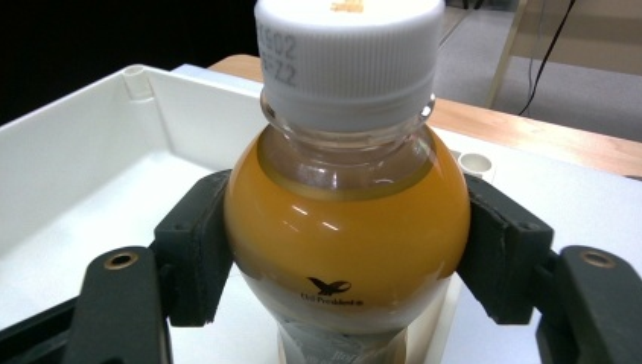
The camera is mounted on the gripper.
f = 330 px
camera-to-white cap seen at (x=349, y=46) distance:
5 cm
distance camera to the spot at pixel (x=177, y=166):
31 cm
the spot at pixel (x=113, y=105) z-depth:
28 cm
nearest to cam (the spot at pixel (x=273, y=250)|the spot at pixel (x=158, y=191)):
the spot at pixel (x=273, y=250)
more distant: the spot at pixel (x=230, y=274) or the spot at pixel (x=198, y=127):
the spot at pixel (x=198, y=127)
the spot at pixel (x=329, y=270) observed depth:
7 cm
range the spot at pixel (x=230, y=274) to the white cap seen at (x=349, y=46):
20 cm
